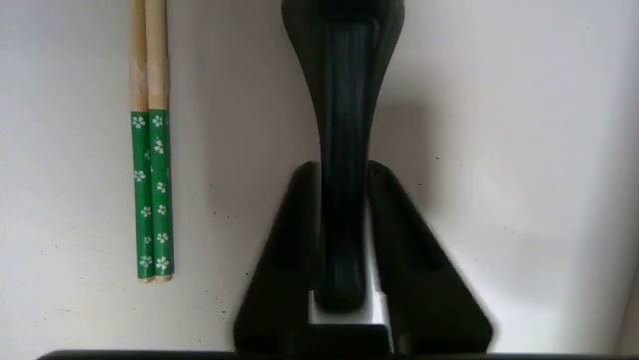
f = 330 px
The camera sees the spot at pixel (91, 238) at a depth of 168 millimeters.
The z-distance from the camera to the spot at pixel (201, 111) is 152 millimeters.
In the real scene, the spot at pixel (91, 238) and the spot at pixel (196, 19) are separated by 123 millimeters, point to point.
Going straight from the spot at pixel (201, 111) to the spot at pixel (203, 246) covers 70 millimeters.
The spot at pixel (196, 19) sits 142 millimeters from the camera.
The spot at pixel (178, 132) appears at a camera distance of 156 millimeters.
